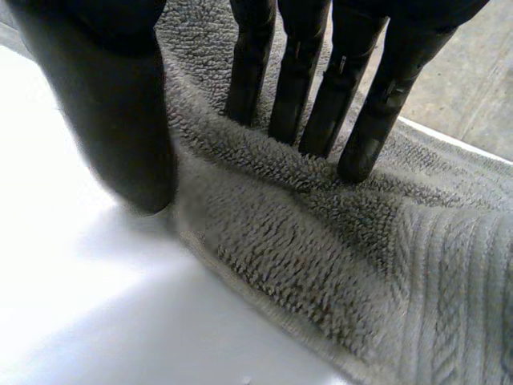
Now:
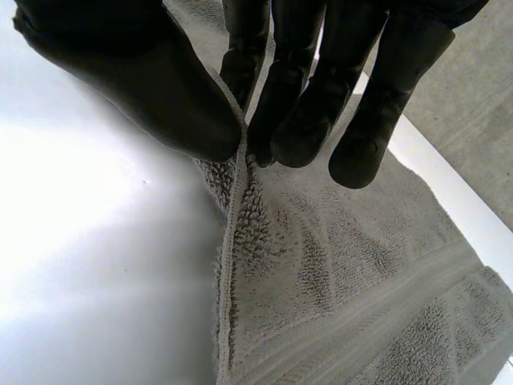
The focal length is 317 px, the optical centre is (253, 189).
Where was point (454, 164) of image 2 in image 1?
[486, 148]
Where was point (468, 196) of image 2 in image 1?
out of view
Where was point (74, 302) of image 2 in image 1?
out of view
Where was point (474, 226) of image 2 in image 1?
out of view
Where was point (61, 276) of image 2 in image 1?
out of view
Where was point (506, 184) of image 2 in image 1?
out of view
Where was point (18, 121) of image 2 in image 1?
out of view
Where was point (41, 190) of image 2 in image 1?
out of view
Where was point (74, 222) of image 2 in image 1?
out of view
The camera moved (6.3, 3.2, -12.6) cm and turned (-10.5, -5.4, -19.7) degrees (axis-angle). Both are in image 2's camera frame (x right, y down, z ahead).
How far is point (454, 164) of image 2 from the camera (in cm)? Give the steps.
In image 1: (486, 148)
Lens distortion: small
With the camera's turn undone = (486, 148) rotated by (10.5, 5.4, 19.7) degrees = (551, 179)
Shift in x = 551 - 454 = 97 px
Pixels from centre = 551 - 253 = 298 px
Depth = (focal length * move right - pixels from centre * move ahead) / shift = (317 * 6.3 - 298 * (-12.6)) / 97 = (1997.1 - (-3754.8)) / 97 = 5751.9 / 97 = 59.3 cm
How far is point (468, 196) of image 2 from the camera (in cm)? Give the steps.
In image 1: out of view, so can't triangulate
Depth by eye: about 53.9 cm
